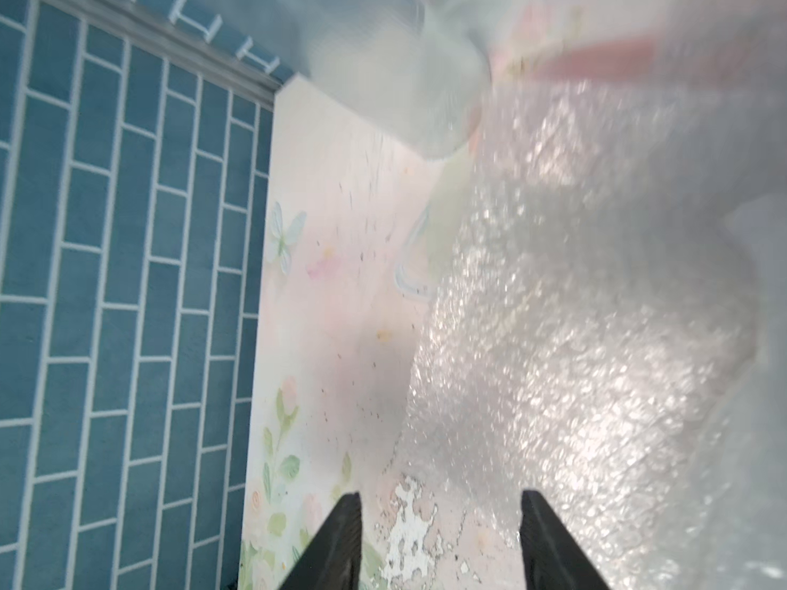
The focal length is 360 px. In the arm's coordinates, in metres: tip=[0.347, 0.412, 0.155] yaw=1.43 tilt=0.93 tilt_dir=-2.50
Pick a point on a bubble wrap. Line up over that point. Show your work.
Bubble wrap: at (588, 353)
Going straight down, the gripper lands at: (608, 432)
Offset right in the picture ≈ -0.009 m
Offset up in the picture ≈ 0.040 m
Picture right, in the arm's axes = (cos(yaw), sin(yaw)) = (cos(1.43), sin(1.43)) = (0.140, 0.990)
Picture up, in the arm's axes = (-sin(yaw), cos(yaw)) = (-0.990, 0.140)
Move = offset right × picture right + offset up × picture up = -0.009 × (0.140, 0.990) + 0.040 × (-0.990, 0.140) = (-0.041, -0.003) m
Goal = tip + move = (0.347, 0.412) + (-0.041, -0.003) = (0.306, 0.409) m
Distance to move = √((-0.041)² + (-0.003)²) = 0.041 m
Lined up to begin with (within 0.02 m)? 0.041 ≥ 0.02, so no
